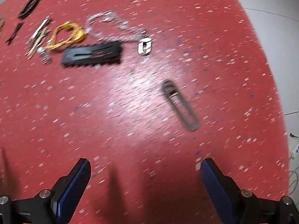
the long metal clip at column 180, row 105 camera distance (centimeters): 16
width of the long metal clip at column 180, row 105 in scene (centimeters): 2
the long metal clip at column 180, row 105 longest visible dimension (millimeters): 62
